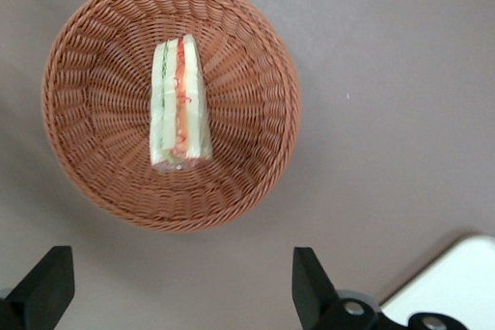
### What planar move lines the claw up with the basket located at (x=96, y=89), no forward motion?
left 13.2 centimetres, up 5.5 centimetres

